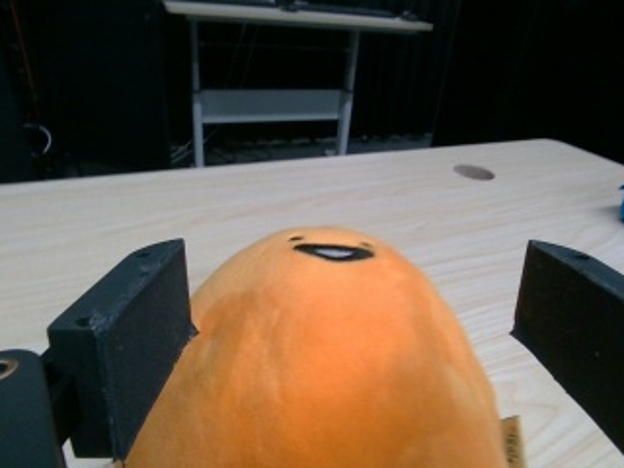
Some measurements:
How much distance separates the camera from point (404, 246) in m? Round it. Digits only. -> 0.35
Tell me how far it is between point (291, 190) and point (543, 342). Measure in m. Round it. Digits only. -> 0.35
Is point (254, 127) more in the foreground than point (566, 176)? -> no
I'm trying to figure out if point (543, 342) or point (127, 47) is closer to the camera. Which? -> point (543, 342)
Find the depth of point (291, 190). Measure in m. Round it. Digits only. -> 0.43
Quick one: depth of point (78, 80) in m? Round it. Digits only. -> 1.49
